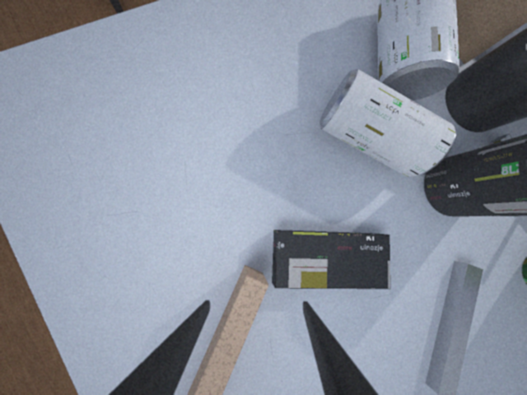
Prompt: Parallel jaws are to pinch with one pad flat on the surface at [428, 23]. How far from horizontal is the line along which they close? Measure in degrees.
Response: 68°.

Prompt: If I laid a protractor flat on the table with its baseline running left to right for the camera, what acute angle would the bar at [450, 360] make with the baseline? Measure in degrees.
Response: 70°.

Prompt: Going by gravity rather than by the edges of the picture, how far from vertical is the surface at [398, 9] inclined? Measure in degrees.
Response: 29°.

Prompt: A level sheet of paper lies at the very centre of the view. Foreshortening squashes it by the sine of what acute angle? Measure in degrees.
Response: 81°.

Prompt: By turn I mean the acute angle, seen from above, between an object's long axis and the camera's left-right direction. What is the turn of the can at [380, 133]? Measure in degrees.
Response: 27°.

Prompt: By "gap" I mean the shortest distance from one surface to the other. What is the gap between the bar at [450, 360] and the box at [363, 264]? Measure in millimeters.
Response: 88 mm.

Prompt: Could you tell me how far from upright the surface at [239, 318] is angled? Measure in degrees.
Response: 90°.

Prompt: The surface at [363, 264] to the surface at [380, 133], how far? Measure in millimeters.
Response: 136 mm.

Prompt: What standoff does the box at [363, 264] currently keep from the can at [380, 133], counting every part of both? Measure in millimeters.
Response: 69 mm.

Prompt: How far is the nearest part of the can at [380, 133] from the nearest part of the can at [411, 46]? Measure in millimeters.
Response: 12 mm.

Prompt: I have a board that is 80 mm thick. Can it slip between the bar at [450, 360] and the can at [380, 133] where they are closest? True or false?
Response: True.

